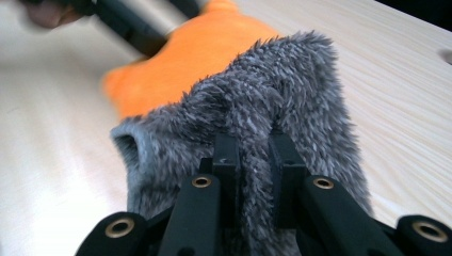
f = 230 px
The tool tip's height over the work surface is 78 mm.
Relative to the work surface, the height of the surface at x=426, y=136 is 0 mm.
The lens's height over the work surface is 169 mm.
